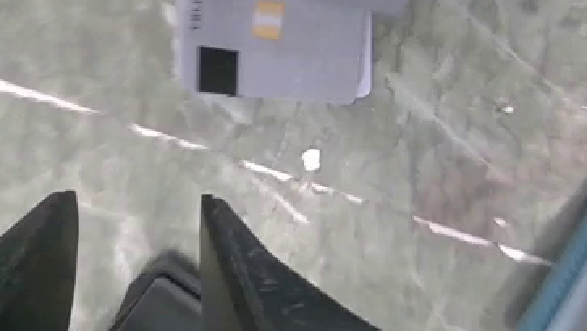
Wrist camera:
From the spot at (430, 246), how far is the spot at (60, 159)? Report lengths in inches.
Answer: 5.1
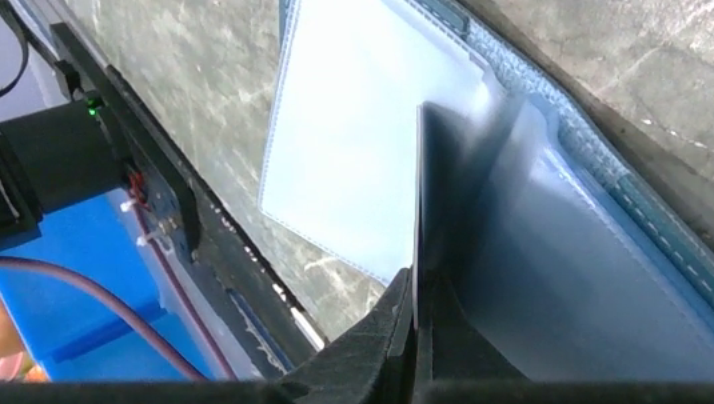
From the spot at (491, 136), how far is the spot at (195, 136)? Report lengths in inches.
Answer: 8.5
